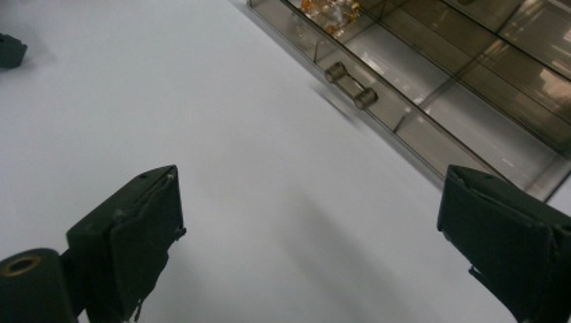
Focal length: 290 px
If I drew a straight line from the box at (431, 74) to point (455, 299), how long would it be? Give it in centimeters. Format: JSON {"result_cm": 14.1}
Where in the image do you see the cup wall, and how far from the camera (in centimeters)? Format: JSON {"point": null, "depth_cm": null}
